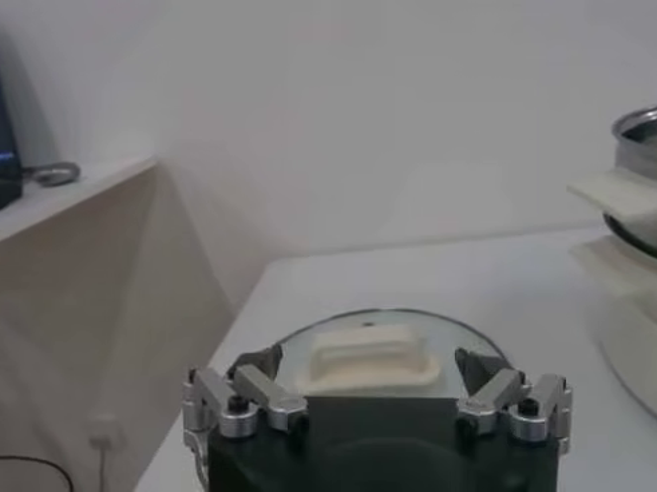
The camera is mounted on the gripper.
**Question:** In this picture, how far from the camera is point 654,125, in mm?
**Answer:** 382 millimeters.

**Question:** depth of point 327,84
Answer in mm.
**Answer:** 663 millimeters.

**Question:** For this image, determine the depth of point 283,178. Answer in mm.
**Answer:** 733 millimeters.

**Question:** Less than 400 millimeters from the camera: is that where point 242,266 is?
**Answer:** No.

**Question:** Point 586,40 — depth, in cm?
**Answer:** 57.3 centimeters.

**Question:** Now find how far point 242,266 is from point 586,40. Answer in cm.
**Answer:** 64.3 centimeters.

